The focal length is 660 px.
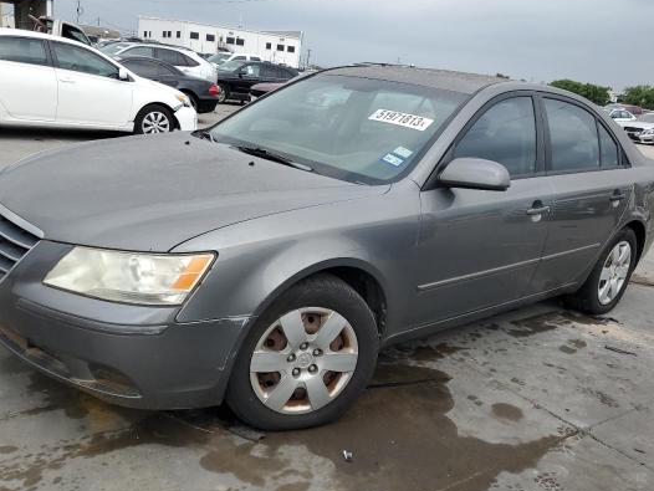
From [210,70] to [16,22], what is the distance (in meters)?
21.5

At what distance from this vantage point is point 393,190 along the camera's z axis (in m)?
3.00

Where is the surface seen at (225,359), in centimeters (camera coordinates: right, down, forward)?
(-38, 43, 248)

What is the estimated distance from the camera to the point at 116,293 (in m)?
2.33

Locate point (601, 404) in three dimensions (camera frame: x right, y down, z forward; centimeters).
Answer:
(145, 84, 351)

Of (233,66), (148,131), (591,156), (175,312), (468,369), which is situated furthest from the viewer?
(233,66)

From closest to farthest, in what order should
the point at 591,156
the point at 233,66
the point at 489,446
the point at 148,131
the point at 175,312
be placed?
the point at 175,312, the point at 489,446, the point at 591,156, the point at 148,131, the point at 233,66

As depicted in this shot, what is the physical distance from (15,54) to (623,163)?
758 cm

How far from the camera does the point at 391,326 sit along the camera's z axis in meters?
3.13

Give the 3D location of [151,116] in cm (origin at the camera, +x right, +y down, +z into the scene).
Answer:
(-267, -196, 1009)

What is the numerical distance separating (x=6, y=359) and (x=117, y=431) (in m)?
0.83

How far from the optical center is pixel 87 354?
2.34 m

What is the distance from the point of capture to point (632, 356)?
423 centimetres

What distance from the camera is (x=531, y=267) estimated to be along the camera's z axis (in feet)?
12.6

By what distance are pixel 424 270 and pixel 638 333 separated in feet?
7.67

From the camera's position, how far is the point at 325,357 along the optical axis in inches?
110

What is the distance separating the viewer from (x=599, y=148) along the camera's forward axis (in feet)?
14.6

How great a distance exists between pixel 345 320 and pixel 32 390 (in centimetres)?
142

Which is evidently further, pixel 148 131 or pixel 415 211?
pixel 148 131

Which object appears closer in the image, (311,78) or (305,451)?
(305,451)

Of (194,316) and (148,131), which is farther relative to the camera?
(148,131)

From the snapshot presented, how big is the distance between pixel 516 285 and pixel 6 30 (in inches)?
310

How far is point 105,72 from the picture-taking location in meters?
9.48
